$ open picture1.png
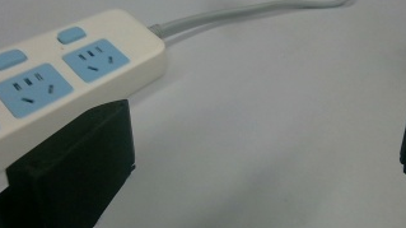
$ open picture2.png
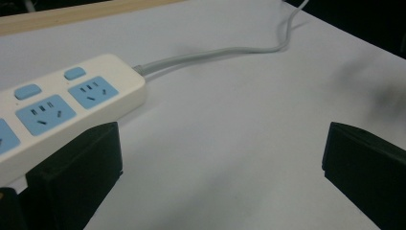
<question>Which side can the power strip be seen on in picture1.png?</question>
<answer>Left.</answer>
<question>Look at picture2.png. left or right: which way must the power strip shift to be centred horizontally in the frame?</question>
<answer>Right.</answer>
